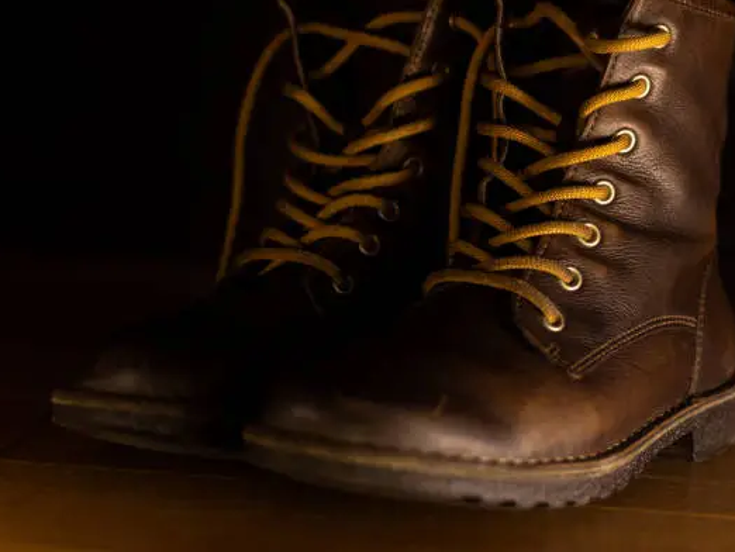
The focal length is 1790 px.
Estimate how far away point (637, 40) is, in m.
0.791
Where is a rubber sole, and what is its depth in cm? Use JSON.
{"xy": [506, 479], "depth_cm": 75.1}
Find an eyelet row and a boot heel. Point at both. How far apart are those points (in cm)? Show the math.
Eyelet row: pixel (603, 202), depth ≈ 80.2 cm
Boot heel: pixel (717, 430), depth ≈ 84.6 cm
Gap in the image plane ≈ 12.2 cm
Depth gap = 84.6 - 80.2 = 4.4 cm
Total distance = √(gap in the image plane² + depth gap²) = √(12.2² + 4.4²) = 13.0 cm
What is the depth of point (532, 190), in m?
0.822
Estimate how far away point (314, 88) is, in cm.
90.4
